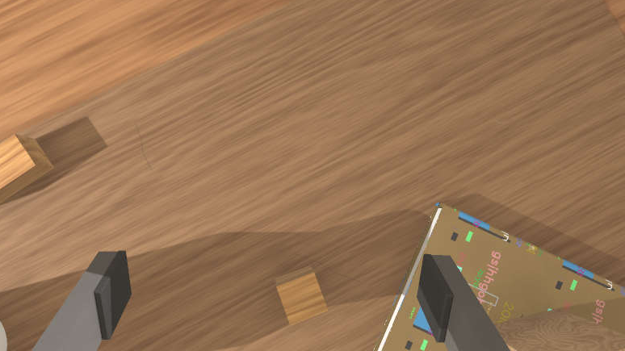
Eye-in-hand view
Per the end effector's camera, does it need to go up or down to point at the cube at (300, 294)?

down

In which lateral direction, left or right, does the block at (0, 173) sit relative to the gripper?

left

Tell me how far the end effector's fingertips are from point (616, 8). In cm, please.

approx. 28.9 centimeters

